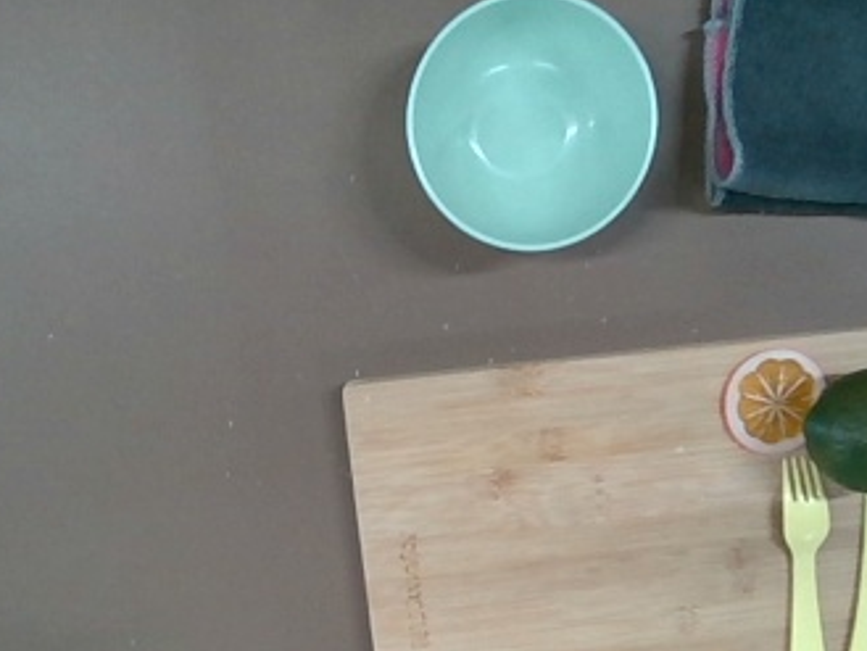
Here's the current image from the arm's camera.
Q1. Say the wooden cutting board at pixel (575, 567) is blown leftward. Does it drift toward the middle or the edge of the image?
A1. the middle

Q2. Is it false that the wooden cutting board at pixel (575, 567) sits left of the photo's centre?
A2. yes

